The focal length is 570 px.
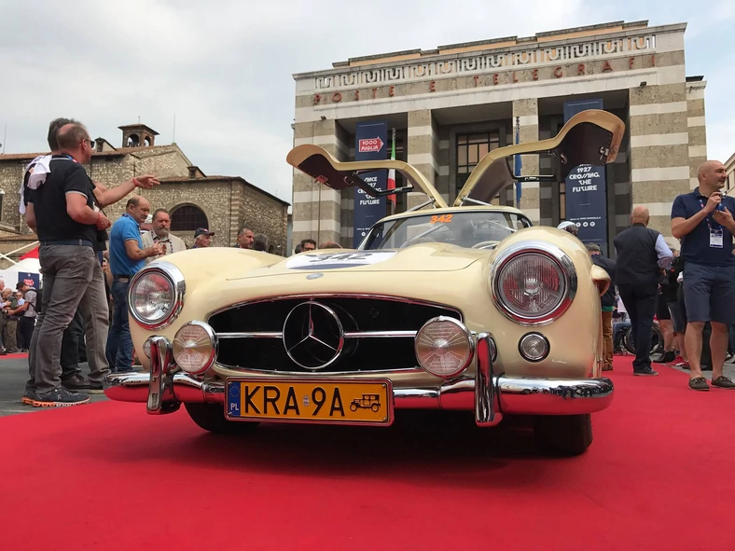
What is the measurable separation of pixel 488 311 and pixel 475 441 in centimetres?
84

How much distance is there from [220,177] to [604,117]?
28329 millimetres

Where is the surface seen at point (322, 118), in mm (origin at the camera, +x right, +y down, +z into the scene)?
(-1783, -6178, 22484)

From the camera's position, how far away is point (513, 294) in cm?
193

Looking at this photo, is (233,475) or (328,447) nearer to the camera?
(233,475)

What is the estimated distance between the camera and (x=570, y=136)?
3.37m

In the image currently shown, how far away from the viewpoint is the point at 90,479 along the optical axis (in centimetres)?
195

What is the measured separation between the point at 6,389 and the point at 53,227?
5.21 ft

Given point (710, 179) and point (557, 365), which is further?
point (710, 179)

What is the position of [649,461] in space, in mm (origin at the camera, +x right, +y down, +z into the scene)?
(1099, 723, 2221)

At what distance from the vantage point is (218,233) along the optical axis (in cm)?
2970

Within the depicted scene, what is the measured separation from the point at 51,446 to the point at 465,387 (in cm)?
180

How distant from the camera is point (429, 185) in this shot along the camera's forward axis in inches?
156

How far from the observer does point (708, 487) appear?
1898 mm

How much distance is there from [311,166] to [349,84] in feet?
62.9

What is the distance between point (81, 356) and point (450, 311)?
19.5 ft

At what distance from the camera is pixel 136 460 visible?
2.23 metres

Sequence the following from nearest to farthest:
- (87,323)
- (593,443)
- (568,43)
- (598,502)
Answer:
1. (598,502)
2. (593,443)
3. (87,323)
4. (568,43)

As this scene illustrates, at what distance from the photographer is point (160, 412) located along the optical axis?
7.18 feet

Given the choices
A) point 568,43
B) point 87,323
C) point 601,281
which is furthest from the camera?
point 568,43

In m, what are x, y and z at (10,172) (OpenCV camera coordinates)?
(-20.08, -5.77, 32.09)

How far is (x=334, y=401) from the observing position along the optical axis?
1930 mm
